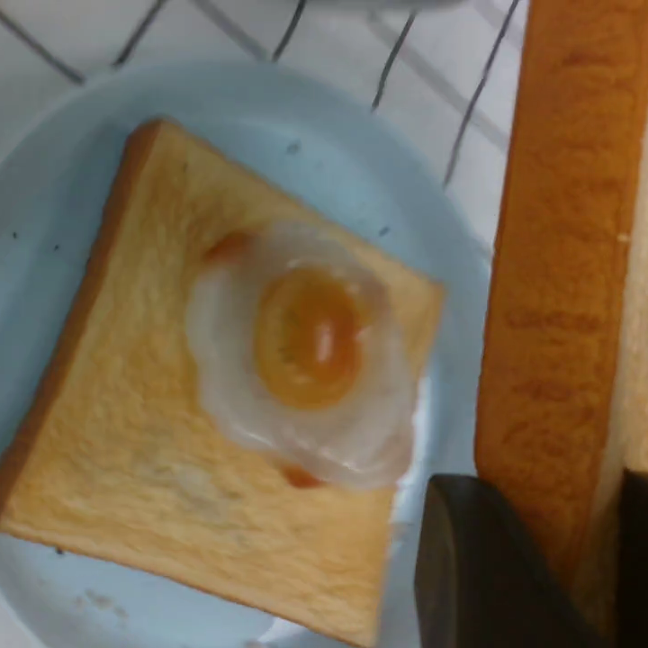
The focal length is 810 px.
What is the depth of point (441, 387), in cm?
28.4
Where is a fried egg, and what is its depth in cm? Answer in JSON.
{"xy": [306, 392], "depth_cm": 22.7}
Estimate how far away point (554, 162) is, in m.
0.107
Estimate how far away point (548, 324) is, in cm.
10.7
